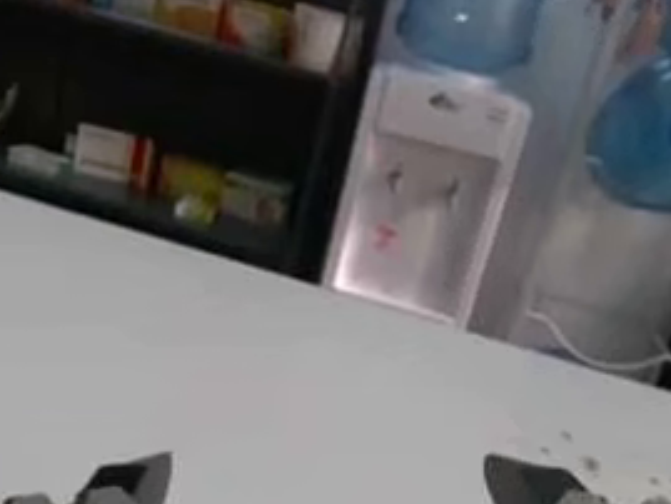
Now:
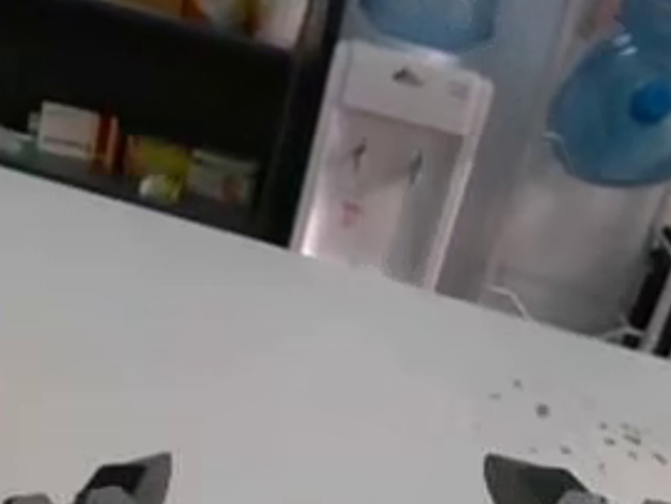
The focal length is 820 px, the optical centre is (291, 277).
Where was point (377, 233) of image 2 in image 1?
[413, 256]
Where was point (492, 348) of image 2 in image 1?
[540, 392]
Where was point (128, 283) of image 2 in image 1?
[172, 325]
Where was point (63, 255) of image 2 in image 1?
[107, 296]
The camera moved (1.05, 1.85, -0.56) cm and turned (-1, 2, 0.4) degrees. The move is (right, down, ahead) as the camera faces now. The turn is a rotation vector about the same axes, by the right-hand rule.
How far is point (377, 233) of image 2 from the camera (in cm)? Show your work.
In image 1: (413, 256)
Lens distortion: small
Without the rotation = (413, 256) rotated by (1, -2, -0.4) degrees = (384, 241)
Disparity in y = 241 - 233 = 8 px, too small to triangulate
Depth ≈ 163.5 cm
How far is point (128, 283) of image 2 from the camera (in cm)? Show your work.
In image 1: (172, 325)
Lens distortion: small
Without the rotation = (172, 325) rotated by (1, -2, -0.4) degrees = (143, 312)
Disparity in y = 312 - 283 = 29 px
Pixels from centre = 312 - 277 = 35 px
Depth = (focal length * move down - pixels from centre * move ahead) / disparity = (820 * 1.85 - 35 * (-0.56)) / 29 = (1517 - (-19.6)) / 29 = 1536.6 / 29 = 53.0 cm
